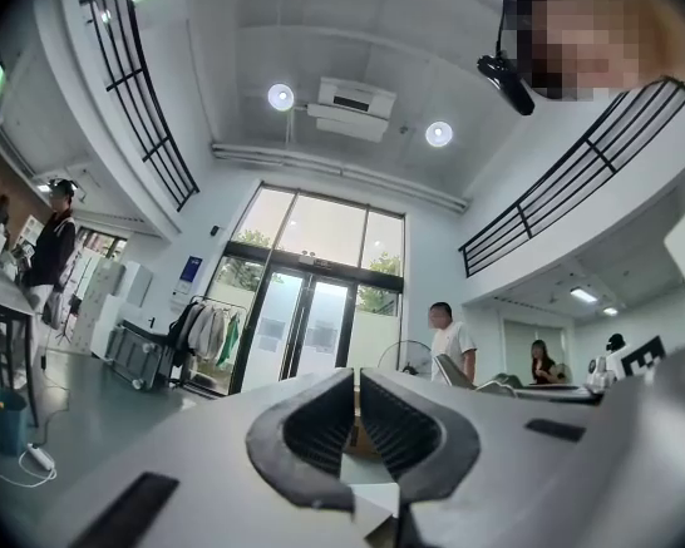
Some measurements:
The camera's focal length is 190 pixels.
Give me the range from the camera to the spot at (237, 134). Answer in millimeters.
3991
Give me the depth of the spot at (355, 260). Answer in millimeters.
3654
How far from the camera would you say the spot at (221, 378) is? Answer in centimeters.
257.1
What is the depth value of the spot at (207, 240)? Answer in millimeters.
3111
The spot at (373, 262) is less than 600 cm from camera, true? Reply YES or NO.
YES.
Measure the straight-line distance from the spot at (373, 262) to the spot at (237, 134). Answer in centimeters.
486.4
